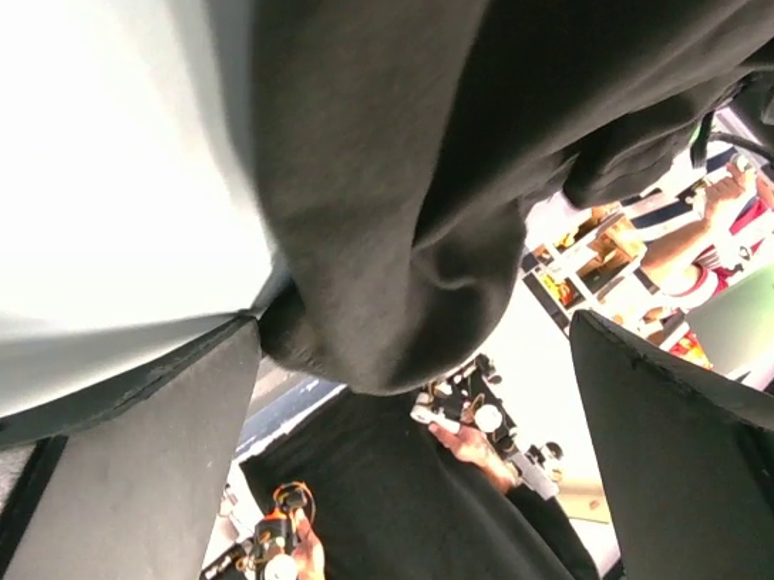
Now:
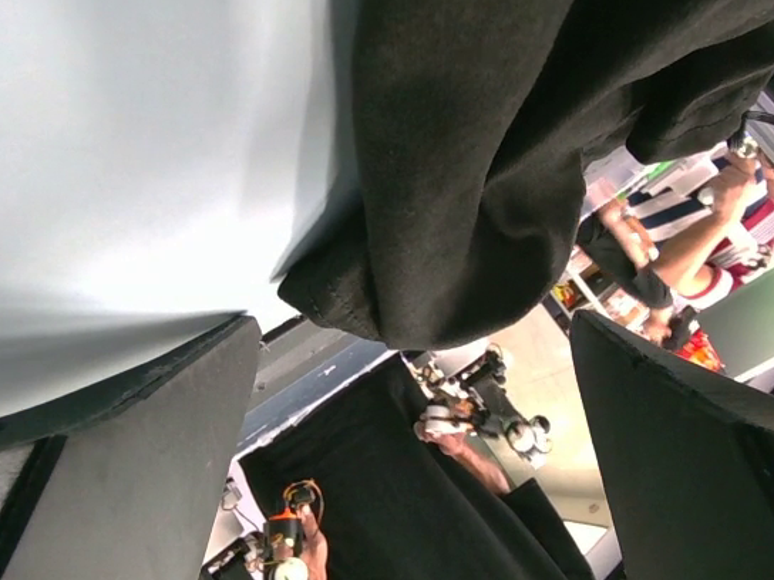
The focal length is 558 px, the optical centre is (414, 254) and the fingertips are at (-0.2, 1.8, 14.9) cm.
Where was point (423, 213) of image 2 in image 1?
[347, 292]
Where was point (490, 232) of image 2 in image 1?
[426, 287]
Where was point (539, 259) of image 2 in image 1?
[479, 305]
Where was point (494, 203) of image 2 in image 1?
[425, 264]
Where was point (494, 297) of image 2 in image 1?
[441, 342]
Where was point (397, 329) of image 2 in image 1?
[349, 378]
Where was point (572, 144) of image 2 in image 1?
[505, 197]
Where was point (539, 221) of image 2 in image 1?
[475, 270]
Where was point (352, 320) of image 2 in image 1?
[313, 365]
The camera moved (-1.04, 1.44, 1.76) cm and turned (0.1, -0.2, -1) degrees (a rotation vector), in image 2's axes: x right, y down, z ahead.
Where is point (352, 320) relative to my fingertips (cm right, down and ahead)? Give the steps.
In image 1: (313, 365)
Lens distortion: small
Corrected for the turn = (313, 365) rotated by (-0.1, 0.2, 1) degrees = (313, 364)
Shift in y = 364 - 320 = 44 px
Pixels from centre = 364 - 254 = 110 px
Depth = (focal length * move down - pixels from centre * move ahead) / shift = (558 * 1.44 - 110 * 1.76) / 44 = (803.52 - 193.6) / 44 = 609.92 / 44 = 13.9 cm
Right of the camera = (x - centre x) * depth / focal length = (352 - 414) * 13.9 / 558 = -1.5 cm
Down from the camera = (y - centre y) * depth / focal length = (320 - 254) * 13.9 / 558 = 1.6 cm
Offset = (right, down, depth) - fingertips = (-1.5, 1.6, 13.9) - (-0.2, 1.8, 14.9) = (-1.3, -0.2, -1.0) cm
Would the fingertips close on that exact spot? yes
